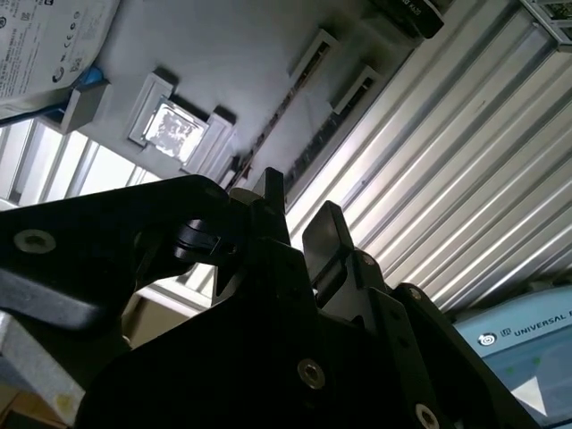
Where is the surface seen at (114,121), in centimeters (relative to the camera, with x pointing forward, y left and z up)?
(25.9, 12.6, 6.8)

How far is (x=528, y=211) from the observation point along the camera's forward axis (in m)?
0.305

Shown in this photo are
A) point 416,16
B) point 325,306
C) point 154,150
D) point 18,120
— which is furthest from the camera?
point 154,150

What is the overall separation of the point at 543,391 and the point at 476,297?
0.461 ft

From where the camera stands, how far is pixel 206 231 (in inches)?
3.89

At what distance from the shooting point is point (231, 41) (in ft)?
0.766

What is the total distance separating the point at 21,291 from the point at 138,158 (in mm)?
230

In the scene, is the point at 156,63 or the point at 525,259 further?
the point at 525,259

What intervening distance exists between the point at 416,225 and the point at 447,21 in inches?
6.30

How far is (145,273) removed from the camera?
8.9cm

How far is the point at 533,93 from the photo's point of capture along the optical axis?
0.843 ft

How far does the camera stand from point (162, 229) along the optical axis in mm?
89

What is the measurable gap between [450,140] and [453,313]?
0.620 ft

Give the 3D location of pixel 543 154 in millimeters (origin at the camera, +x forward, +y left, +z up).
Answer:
(280, -207, 48)

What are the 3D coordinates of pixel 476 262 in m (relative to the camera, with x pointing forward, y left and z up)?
(0.332, -0.181, -0.046)

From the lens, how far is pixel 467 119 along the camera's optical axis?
26.6cm

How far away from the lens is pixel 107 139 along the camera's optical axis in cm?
26.6

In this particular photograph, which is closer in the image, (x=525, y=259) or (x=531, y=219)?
(x=531, y=219)

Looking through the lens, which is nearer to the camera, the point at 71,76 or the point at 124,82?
the point at 71,76

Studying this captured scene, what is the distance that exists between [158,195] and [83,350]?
0.142 ft

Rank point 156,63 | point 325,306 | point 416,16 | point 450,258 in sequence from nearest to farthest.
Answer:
1. point 325,306
2. point 416,16
3. point 156,63
4. point 450,258

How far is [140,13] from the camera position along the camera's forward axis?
225 millimetres

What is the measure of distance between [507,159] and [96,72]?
1.033 feet
